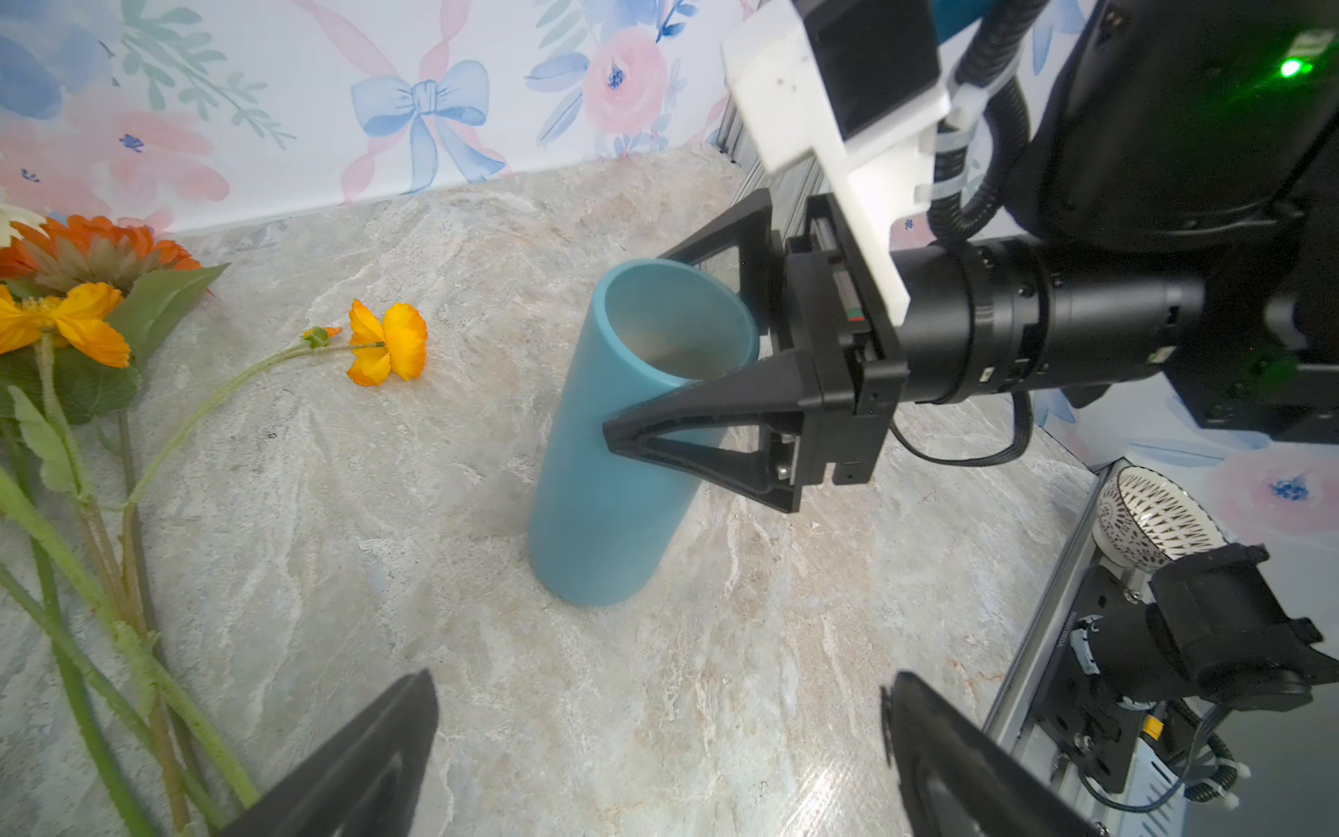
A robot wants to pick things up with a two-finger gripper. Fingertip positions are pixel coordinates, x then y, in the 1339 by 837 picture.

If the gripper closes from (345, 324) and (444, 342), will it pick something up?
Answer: Yes

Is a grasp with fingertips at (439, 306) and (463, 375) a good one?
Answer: No

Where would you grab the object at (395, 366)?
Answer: [[341, 338], [439, 353]]

